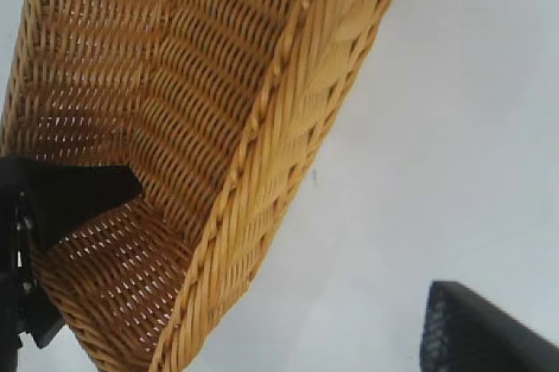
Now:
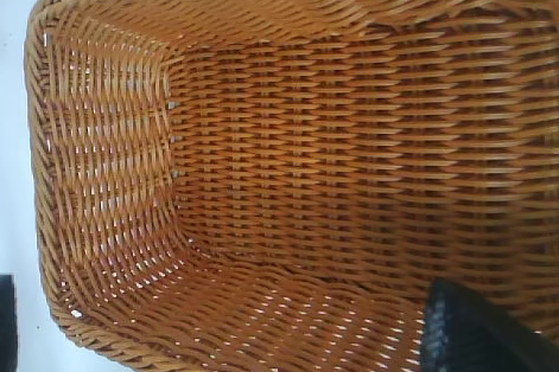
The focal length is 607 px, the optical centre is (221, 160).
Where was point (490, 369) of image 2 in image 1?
on the gripper
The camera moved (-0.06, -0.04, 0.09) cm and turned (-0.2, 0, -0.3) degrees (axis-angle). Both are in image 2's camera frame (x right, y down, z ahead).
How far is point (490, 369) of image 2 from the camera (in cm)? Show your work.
In image 1: it moves with the camera, so can't triangulate
Depth ≈ 9.7 cm
